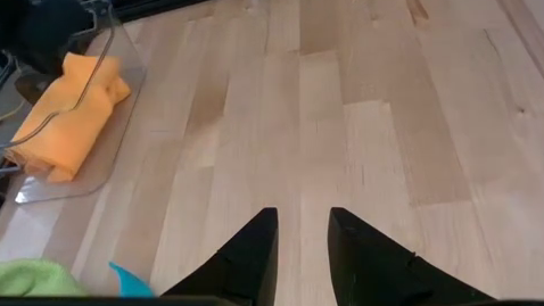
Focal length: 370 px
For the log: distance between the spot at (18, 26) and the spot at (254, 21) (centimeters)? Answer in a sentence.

Measured point to point, the spot at (18, 26) and the spot at (254, 21) are 30.1 cm apart.

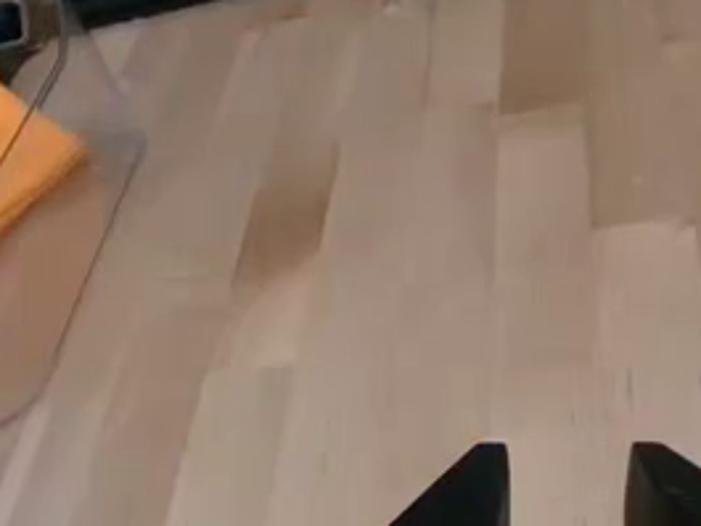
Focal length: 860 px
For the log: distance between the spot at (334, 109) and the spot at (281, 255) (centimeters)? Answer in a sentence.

Measured point to point, the spot at (334, 109) and the spot at (281, 255) are 12.2 cm apart.

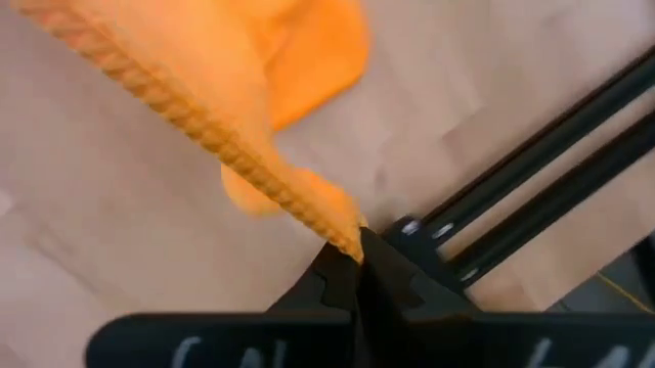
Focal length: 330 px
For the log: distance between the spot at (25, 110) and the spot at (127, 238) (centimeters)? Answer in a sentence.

Measured point to point, the spot at (25, 110) and the spot at (127, 238) are 10.9 cm apart.

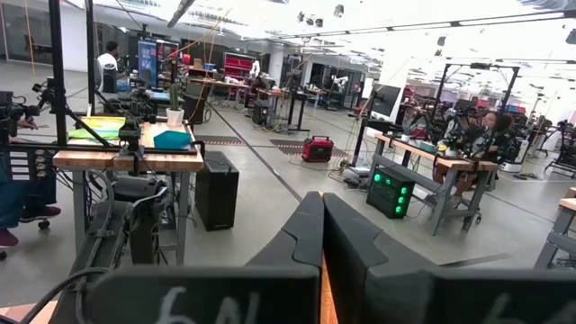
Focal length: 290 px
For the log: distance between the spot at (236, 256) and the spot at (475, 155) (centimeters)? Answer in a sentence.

Measured point to point, the spot at (236, 256) and the spot at (475, 155) are 287.1 cm apart.

